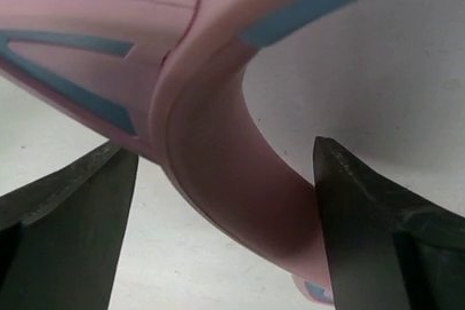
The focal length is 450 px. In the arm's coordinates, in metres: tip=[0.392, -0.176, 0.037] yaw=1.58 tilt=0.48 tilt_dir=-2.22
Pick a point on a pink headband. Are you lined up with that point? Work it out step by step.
Pink headband: at (213, 79)
Going straight down, the gripper lands at: (243, 116)
Error right in the picture ≈ 0.015 m (measured in the arm's xy plane; from this camera angle, the point appears left of the landing spot)
Error up in the picture ≈ 0.051 m
Picture right, in the arm's axes = (cos(yaw), sin(yaw)) = (cos(1.58), sin(1.58)) = (-0.009, 1.000)
Picture up, in the arm's axes = (-sin(yaw), cos(yaw)) = (-1.000, -0.009)
Move = error right × picture right + error up × picture up = 0.015 × (-0.009, 1.000) + 0.051 × (-1.000, -0.009) = (-0.051, 0.015) m
New position = tip + move = (0.392, -0.176) + (-0.051, 0.015) = (0.341, -0.161) m
Distance to move = √((-0.051)² + 0.015²) = 0.053 m
Lined up (within 0.02 m)? 0.053 ≥ 0.02, so no
